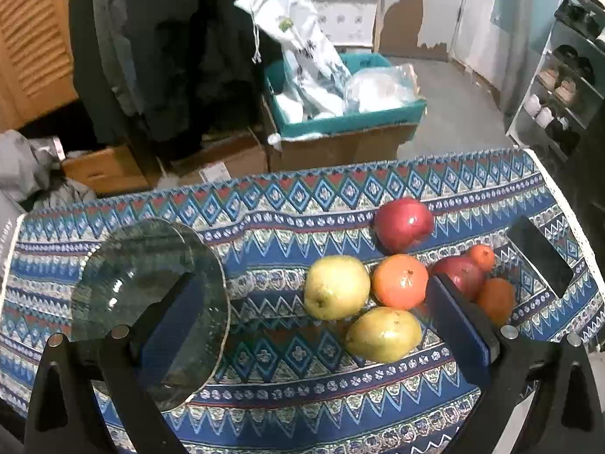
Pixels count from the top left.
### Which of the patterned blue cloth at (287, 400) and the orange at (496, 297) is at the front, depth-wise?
The patterned blue cloth

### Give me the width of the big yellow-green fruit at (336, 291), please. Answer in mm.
65 millimeters

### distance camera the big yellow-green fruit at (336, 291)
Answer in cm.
24.0 centimeters

